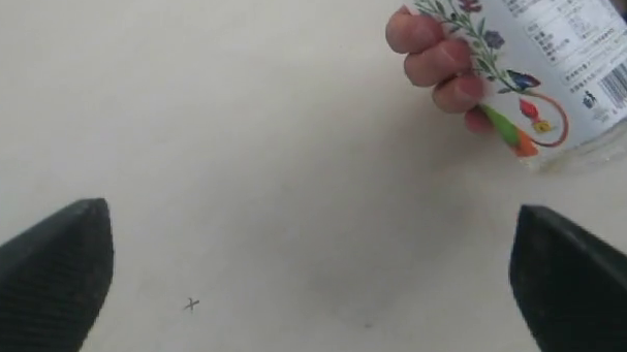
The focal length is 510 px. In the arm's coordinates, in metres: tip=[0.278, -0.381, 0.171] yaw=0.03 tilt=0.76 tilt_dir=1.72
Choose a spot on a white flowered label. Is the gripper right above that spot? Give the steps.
White flowered label: at (532, 13)
Where the gripper would land: (354, 286)
Gap right in the image ~ 0.077 m
Gap up in the image ~ 0.091 m
Image right, in the arm's axes = (cos(yaw), sin(yaw)) = (cos(0.03), sin(0.03)) = (1.000, 0.030)
Image up, in the arm's axes = (-sin(yaw), cos(yaw)) = (-0.030, 1.000)
Move = gap right * image right + gap up * image up = 0.077 * (1.000, 0.030) + 0.091 * (-0.030, 1.000) = (0.074, 0.093) m
Target = tip + move = (0.278, -0.381) + (0.074, 0.093) = (0.352, -0.288) m
Distance to move = sqrt(0.074**2 + 0.093**2) = 0.119 m
Lined up (within 0.02 m)? 0.119 >= 0.02, so no
